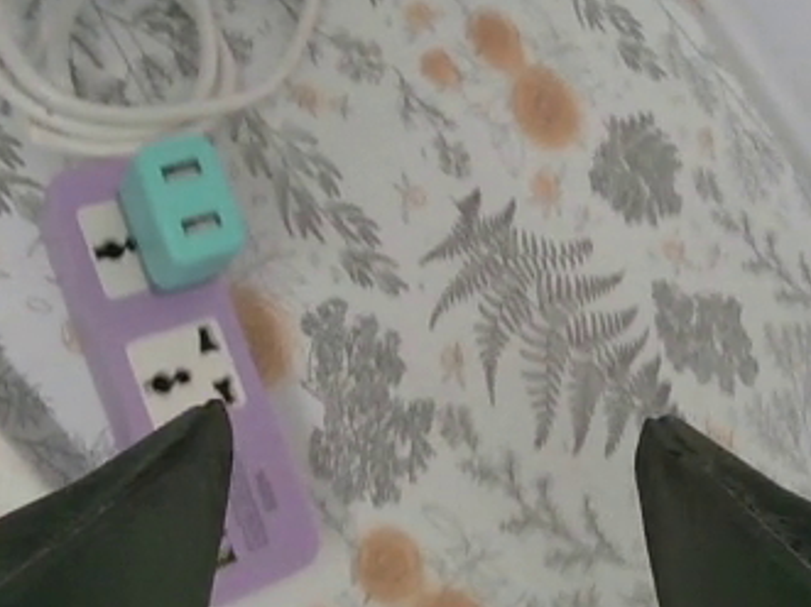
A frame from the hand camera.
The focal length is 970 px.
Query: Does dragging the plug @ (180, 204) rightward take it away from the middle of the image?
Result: No
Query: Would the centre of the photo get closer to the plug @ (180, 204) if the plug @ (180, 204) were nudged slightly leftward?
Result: No
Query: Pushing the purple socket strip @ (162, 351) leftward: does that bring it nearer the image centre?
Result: No
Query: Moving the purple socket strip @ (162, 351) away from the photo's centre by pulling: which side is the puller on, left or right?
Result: Left
